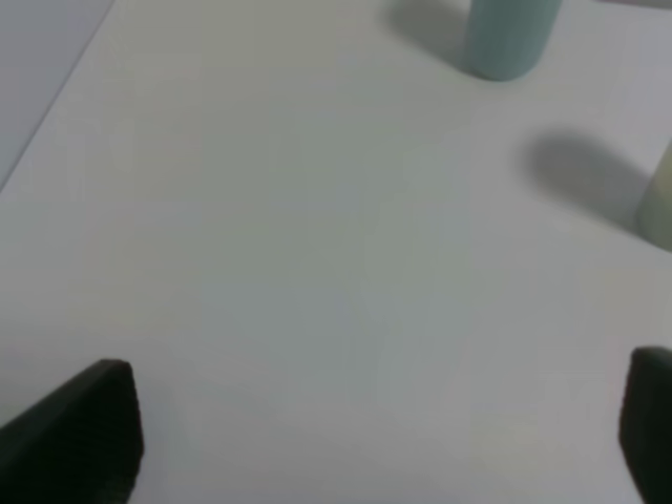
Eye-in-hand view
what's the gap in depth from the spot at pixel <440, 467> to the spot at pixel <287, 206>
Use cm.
about 11.0 centimetres

